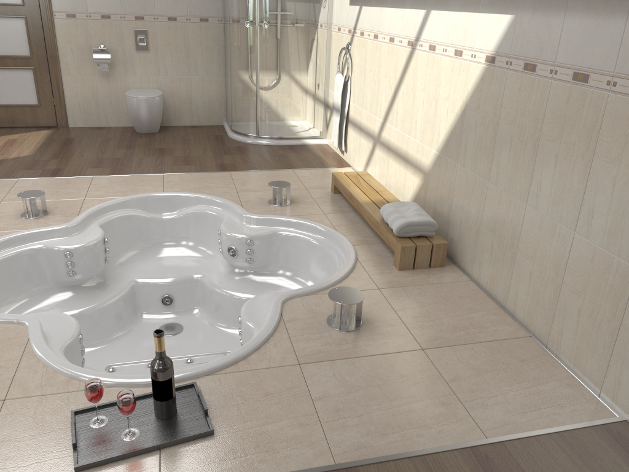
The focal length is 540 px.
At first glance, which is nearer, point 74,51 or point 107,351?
point 107,351

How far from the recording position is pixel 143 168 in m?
4.24

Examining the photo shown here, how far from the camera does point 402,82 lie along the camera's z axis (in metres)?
3.43

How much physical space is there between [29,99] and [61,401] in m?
4.38

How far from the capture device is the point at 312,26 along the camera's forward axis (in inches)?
188

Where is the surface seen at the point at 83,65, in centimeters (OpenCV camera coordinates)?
(-222, -164, 524)

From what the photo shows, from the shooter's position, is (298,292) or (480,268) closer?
(298,292)

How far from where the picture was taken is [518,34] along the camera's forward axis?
226 cm

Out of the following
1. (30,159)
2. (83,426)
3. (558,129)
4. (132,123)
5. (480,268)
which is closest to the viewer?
(83,426)

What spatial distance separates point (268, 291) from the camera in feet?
11.0

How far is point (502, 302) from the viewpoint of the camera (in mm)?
2498

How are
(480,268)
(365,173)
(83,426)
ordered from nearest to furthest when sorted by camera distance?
(83,426) → (480,268) → (365,173)

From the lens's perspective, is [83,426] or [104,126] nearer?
[83,426]

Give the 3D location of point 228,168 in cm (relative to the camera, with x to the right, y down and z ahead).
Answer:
(-69, -54, 435)

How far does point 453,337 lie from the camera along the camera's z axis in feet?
7.35

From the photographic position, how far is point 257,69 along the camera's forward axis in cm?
486

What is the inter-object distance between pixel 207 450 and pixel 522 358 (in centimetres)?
125

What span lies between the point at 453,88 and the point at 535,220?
36.4 inches

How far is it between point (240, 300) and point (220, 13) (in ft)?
10.9

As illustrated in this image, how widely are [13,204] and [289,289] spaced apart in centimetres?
181

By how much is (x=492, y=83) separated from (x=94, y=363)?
8.26ft

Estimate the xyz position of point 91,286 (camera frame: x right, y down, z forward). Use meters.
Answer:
(-1.32, 0.30, 3.24)

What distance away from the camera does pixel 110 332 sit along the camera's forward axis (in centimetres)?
321
